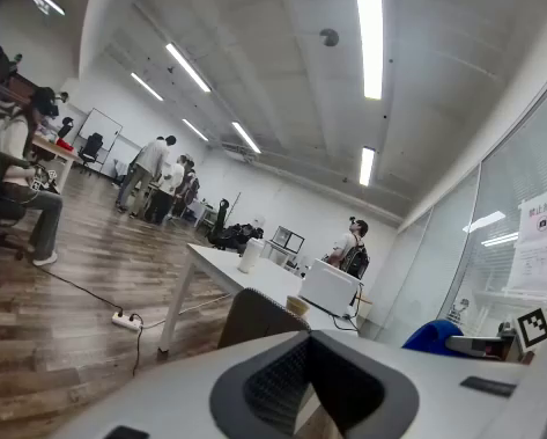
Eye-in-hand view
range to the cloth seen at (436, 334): 0.18 meters
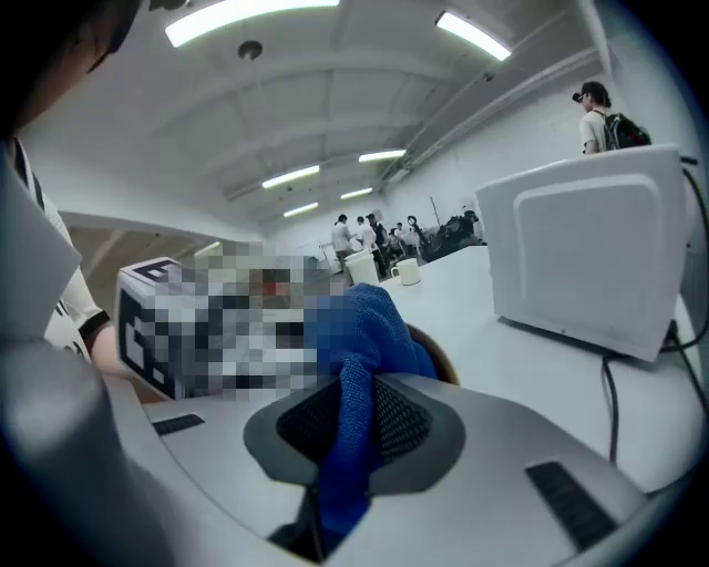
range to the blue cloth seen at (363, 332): 0.10 meters
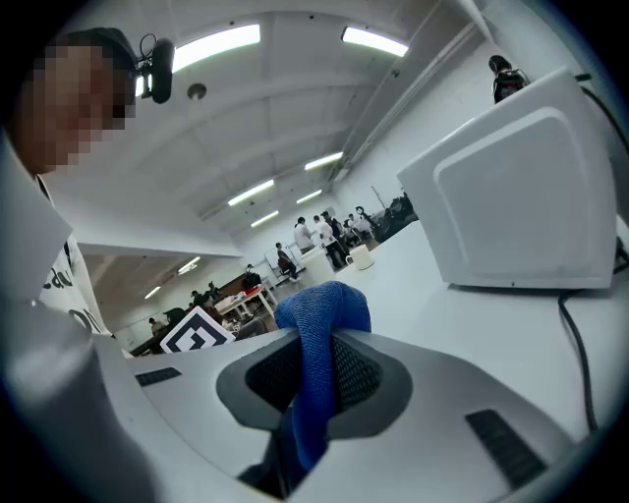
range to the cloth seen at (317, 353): 0.09 meters
